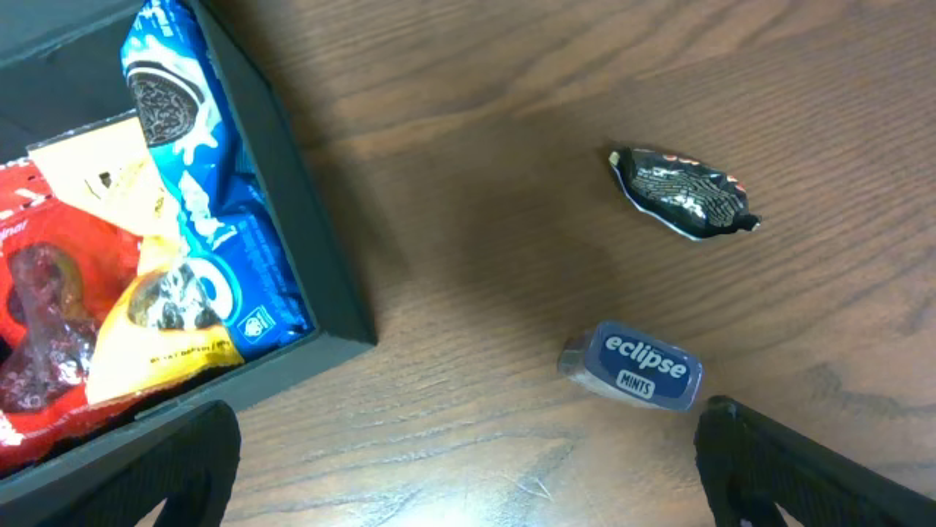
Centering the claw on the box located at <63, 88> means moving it 200 mm to the left and 52 mm up.
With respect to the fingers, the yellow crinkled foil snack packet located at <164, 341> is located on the left.
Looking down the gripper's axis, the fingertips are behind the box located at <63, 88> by 175 mm.
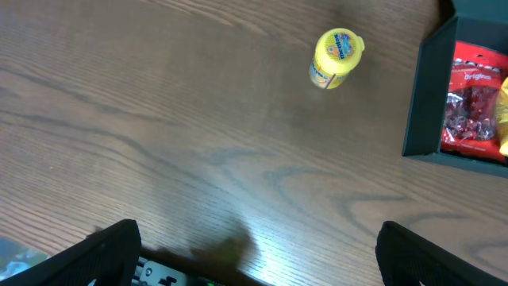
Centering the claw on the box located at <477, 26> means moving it 282 mm to the right and 62 mm up.
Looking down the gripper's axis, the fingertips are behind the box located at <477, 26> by 288 mm.
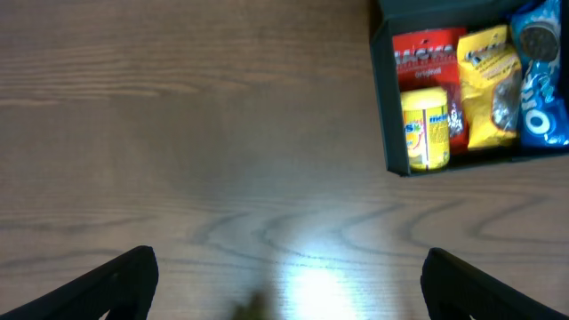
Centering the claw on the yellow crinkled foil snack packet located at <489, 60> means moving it 245 mm to the right and 28 mm up.
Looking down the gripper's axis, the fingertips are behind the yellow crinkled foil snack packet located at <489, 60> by 293 mm.
